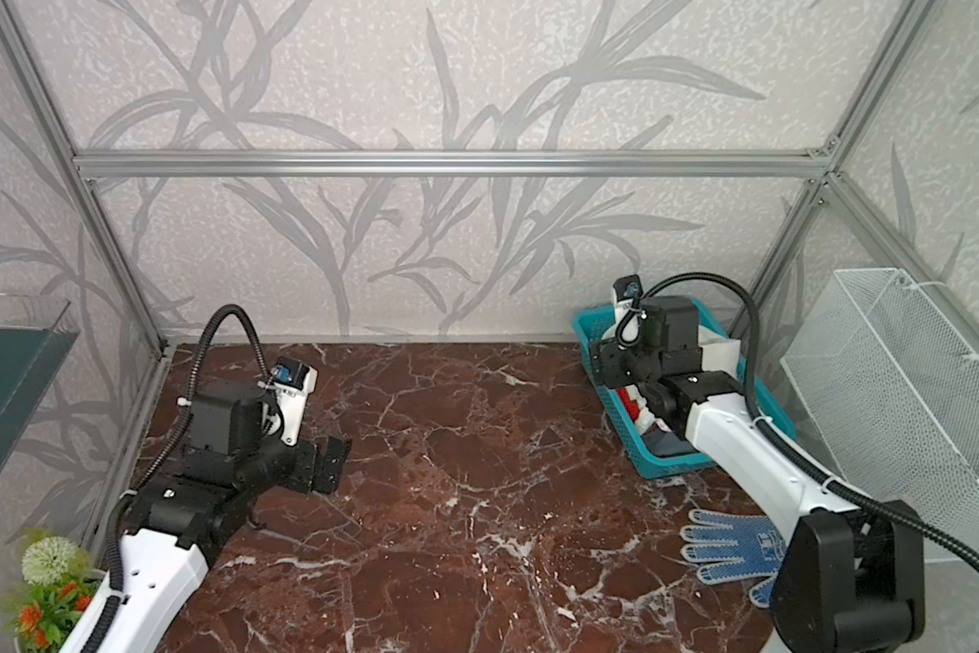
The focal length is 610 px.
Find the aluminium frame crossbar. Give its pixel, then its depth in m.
(757, 164), 0.970 m
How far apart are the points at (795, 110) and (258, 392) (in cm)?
91.4
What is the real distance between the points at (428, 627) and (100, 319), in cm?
78.4
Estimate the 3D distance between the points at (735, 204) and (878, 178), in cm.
20.4
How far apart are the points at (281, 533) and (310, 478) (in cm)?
33.0
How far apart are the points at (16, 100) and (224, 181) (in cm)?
29.6
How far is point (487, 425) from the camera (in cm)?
111.1
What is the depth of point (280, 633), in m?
0.867
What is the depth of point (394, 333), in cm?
127.9
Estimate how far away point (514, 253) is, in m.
1.141
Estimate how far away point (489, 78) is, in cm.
89.8
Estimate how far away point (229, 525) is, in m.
0.546
